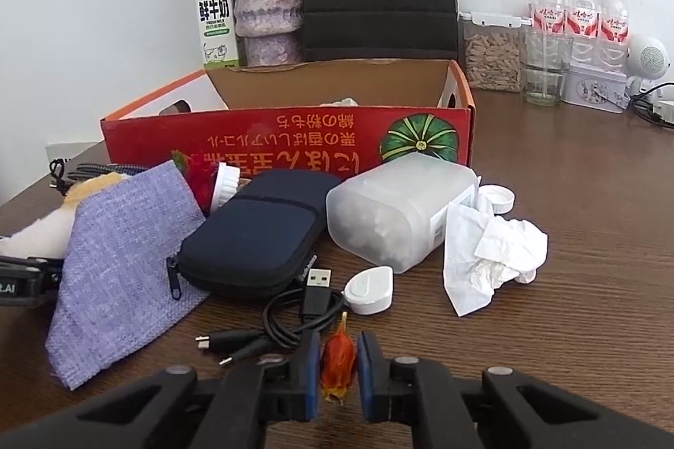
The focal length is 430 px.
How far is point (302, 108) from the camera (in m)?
0.312
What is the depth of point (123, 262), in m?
0.224
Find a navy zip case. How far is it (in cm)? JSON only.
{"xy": [251, 237], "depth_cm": 23.9}
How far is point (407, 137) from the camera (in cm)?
31.1
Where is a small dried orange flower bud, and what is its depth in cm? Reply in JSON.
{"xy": [339, 363], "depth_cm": 12.8}
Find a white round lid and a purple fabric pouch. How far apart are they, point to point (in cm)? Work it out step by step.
White round lid: at (369, 290), depth ≈ 22.2 cm
Purple fabric pouch: at (123, 249), depth ≈ 22.8 cm
Gap across the image ≈ 14.2 cm
Depth gap = 22.8 - 22.2 = 0.6 cm
Total distance = √(gap across the image² + depth gap²) = √(14.2² + 0.6²) = 14.2 cm
